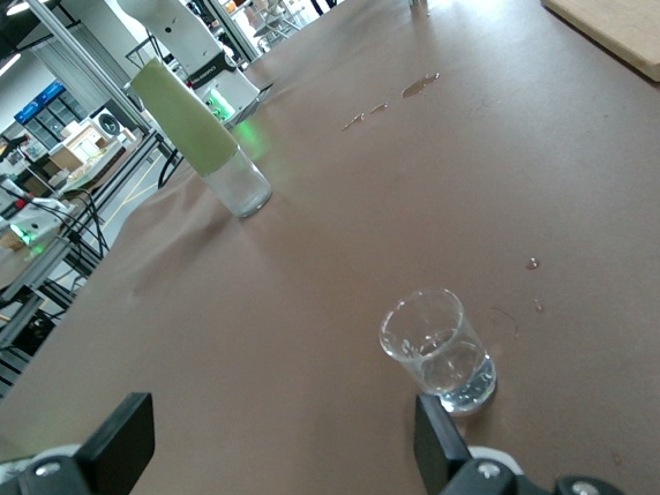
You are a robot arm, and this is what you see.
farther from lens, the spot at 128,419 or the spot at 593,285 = spot at 593,285
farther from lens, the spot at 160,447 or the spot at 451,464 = spot at 160,447
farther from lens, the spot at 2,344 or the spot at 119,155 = spot at 119,155
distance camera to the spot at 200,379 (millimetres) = 423
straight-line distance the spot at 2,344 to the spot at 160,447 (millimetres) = 1275
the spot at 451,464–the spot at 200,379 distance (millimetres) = 352
